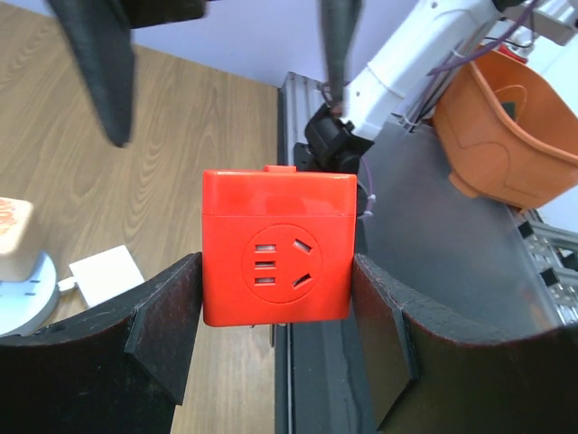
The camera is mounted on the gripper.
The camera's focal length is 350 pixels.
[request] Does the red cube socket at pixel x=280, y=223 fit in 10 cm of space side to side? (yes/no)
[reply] yes
